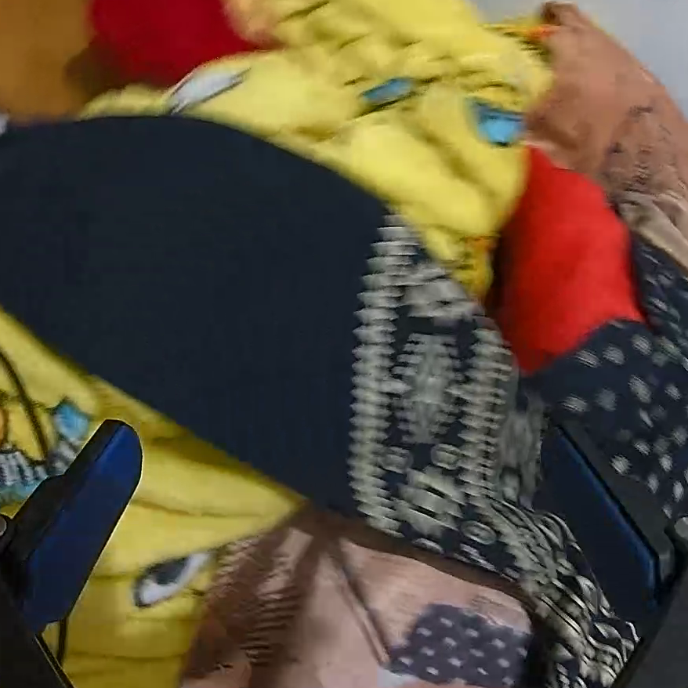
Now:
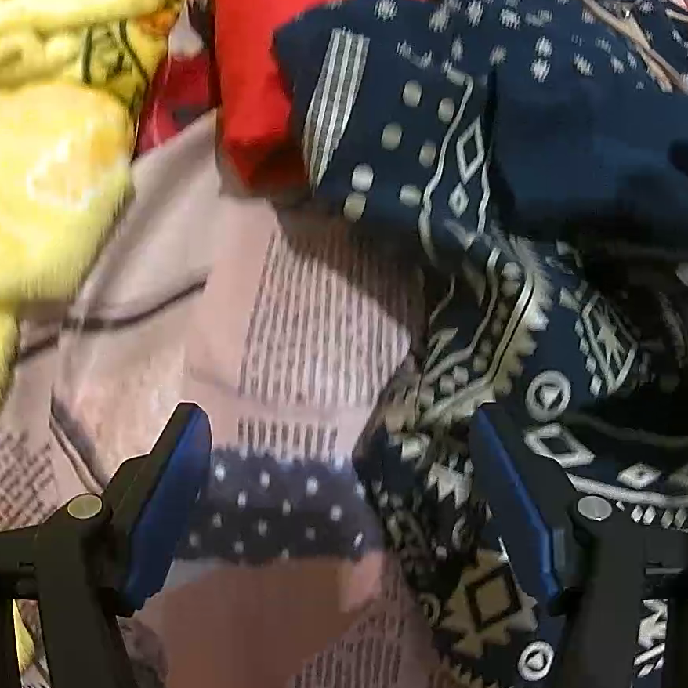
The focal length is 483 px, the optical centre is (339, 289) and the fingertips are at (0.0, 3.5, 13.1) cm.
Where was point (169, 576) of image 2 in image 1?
[380, 679]
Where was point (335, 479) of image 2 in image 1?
[508, 642]
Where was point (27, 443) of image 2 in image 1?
[273, 553]
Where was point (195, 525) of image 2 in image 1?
[409, 651]
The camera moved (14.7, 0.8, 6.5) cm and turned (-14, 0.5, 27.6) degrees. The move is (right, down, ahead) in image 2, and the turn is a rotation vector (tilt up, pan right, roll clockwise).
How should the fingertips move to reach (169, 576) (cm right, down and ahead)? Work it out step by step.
Match in image 1: (380, 679)
Lens distortion: too large to triangulate
Depth by eye ≈ 13.8 cm
Right of the camera ≈ -5.9 cm
Down from the camera ≈ 9.9 cm
Offset = (right, down, depth) - fingertips = (-5.9, 9.9, 13.8) - (0.0, 3.5, 13.1) = (-5.9, 6.4, 0.7) cm
If I closed now, would that point be between the fingertips? no
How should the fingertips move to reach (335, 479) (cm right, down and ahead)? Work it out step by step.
Match in image 1: (508, 642)
Lens distortion: too large to triangulate
Depth by eye ≈ 15.3 cm
Right of the camera ≈ -0.1 cm
Down from the camera ≈ 6.3 cm
Offset = (right, down, depth) - fingertips = (-0.1, 6.3, 15.3) - (0.0, 3.5, 13.1) = (-0.1, 2.8, 2.2) cm
If I closed now, would that point be between the fingertips? no
